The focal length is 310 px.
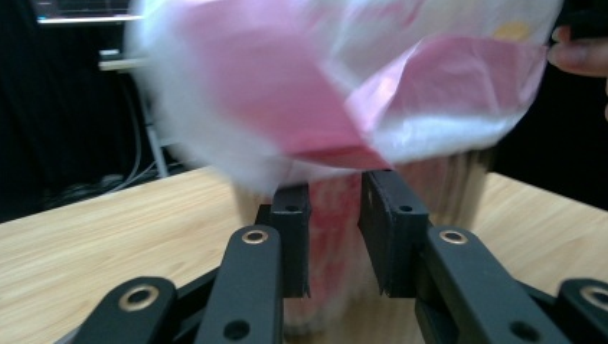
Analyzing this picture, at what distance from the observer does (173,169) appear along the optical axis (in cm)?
199.1

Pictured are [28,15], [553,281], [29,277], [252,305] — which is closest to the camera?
[252,305]

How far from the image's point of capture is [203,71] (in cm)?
8.5

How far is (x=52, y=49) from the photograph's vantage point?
5.147ft

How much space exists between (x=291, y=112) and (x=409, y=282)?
0.06m

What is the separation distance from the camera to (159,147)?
172.1cm

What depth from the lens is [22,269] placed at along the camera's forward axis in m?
0.35

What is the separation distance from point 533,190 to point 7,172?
1.85 metres

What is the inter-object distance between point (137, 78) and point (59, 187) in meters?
0.81

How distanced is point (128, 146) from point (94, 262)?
169.4 cm

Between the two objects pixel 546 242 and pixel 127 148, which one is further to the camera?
pixel 127 148

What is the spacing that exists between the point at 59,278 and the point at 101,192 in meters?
1.67

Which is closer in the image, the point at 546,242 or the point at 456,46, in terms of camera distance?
the point at 456,46

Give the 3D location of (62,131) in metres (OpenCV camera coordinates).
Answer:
(-1.319, -0.220, 1.696)

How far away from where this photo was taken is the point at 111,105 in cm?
174.0

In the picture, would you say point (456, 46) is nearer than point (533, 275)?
Yes

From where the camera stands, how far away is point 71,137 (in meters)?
1.72

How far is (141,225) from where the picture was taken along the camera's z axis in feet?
1.36

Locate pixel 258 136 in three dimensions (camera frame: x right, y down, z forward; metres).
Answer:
(-0.014, -0.011, 0.093)

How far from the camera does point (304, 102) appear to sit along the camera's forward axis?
0.292ft

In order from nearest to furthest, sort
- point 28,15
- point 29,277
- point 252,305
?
point 252,305 → point 29,277 → point 28,15

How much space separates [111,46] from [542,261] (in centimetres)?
191.1

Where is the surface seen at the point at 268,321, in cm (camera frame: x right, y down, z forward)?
(-0.6, 2.3, 4.8)
